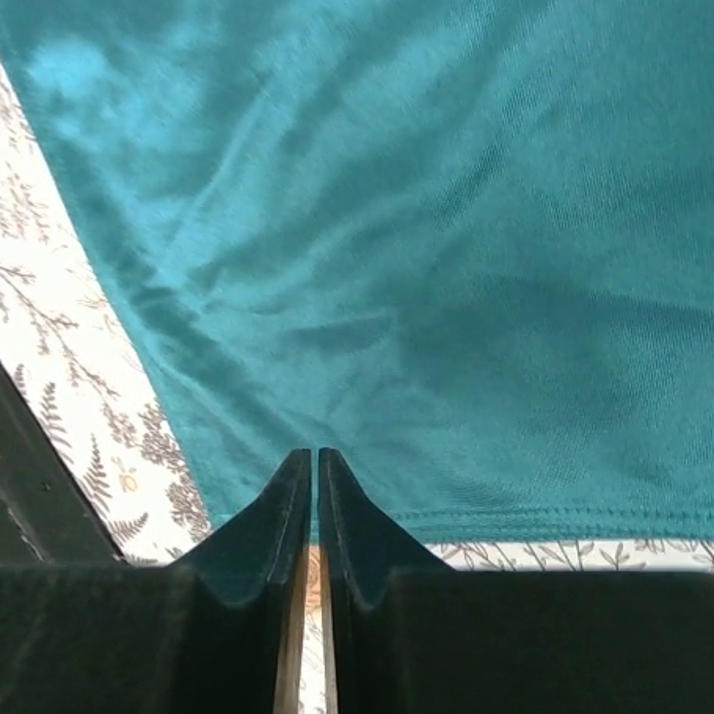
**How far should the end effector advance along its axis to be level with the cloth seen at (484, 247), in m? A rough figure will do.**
0.04 m.

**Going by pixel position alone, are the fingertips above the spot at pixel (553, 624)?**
Yes.

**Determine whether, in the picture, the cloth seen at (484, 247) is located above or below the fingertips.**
Above.

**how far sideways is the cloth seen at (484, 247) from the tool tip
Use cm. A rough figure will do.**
4 cm right.

